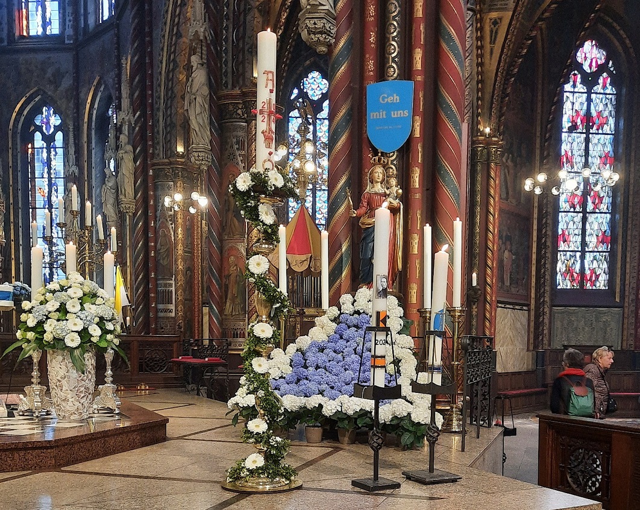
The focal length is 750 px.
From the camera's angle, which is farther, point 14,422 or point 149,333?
point 149,333

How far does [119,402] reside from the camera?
6137mm

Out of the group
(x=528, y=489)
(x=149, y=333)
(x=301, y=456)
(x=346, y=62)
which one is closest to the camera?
(x=528, y=489)

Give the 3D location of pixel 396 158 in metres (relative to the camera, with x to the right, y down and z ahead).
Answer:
(0.81, -1.02, 7.85)

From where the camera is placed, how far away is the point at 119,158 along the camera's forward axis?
18.8m

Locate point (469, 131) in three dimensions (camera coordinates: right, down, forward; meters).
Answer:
(2.23, -1.83, 11.09)

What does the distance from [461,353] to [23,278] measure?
68.5 ft

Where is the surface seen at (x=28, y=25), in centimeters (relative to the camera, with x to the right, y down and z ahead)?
(-1007, -795, 2581)

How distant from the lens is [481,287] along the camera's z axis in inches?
640

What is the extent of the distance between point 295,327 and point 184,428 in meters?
4.04

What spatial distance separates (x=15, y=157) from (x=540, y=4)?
59.5 feet

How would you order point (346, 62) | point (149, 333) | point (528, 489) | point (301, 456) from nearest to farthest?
point (528, 489), point (301, 456), point (346, 62), point (149, 333)

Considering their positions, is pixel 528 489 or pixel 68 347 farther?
pixel 68 347

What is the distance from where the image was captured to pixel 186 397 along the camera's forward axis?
29.9 feet

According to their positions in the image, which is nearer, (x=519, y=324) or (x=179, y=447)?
(x=179, y=447)

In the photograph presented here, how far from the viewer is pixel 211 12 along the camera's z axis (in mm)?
15289

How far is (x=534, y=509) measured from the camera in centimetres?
359

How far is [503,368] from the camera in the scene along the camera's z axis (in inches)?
663

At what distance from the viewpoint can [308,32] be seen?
878 centimetres

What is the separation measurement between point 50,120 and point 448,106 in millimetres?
20899

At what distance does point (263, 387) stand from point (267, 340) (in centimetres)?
23

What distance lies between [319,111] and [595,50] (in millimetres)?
7359

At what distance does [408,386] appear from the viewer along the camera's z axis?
17.7ft
